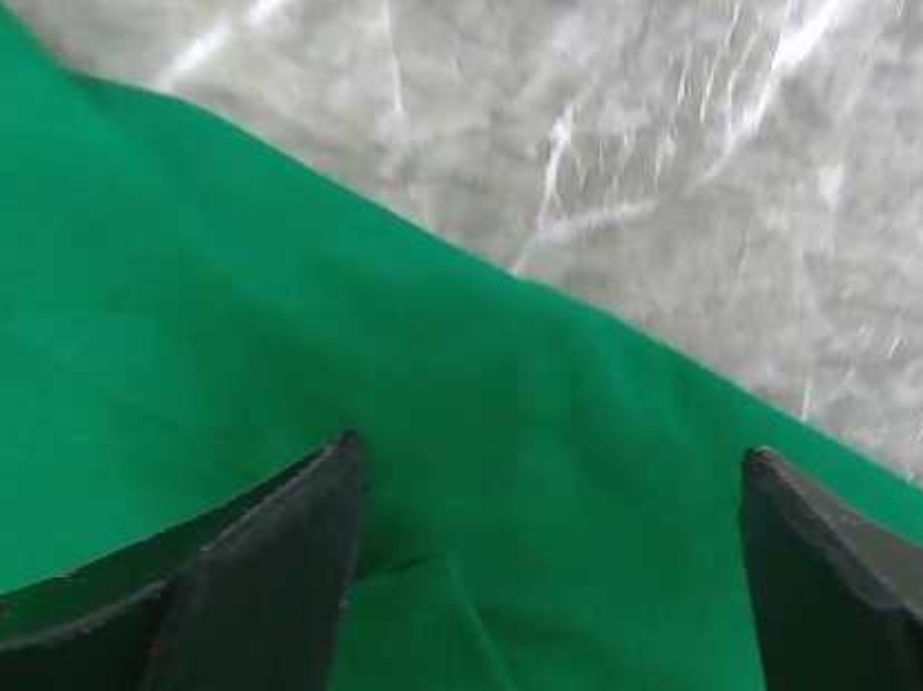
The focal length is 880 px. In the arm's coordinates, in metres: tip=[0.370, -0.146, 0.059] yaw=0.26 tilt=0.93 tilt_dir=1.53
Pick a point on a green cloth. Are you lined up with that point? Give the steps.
Green cloth: at (134, 310)
Going straight down, the gripper lands at: (509, 448)
Error right in the image ~ -0.066 m
Error up in the image ~ 0.025 m
Image right, in the arm's axes = (cos(yaw), sin(yaw)) = (cos(0.26), sin(0.26)) = (0.966, 0.257)
Image up, in the arm's axes = (-sin(yaw), cos(yaw)) = (-0.257, 0.966)
Move = error right * image right + error up * image up = -0.066 * (0.966, 0.257) + 0.025 * (-0.257, 0.966) = (-0.070, 0.007) m
Target = tip + move = (0.370, -0.146) + (-0.070, 0.007) = (0.300, -0.139) m
Distance to move = sqrt((-0.070)**2 + 0.007**2) = 0.070 m
Lined up (within 0.02 m)? 0.070 >= 0.02, so no
